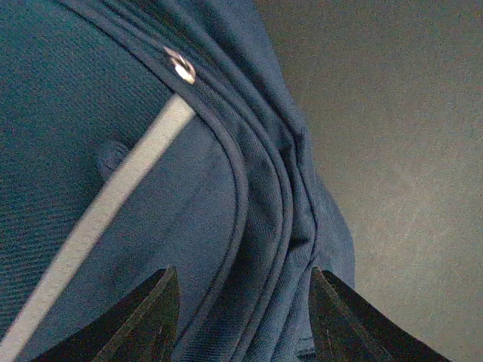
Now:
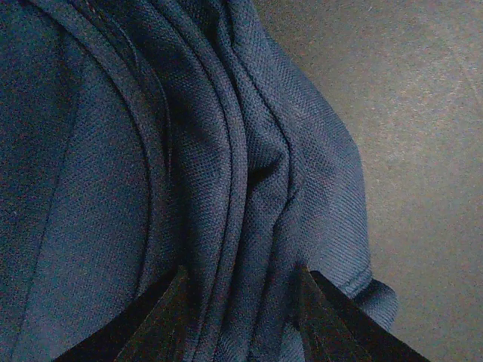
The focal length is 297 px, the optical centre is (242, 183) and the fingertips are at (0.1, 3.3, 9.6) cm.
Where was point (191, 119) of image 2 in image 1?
[261, 199]
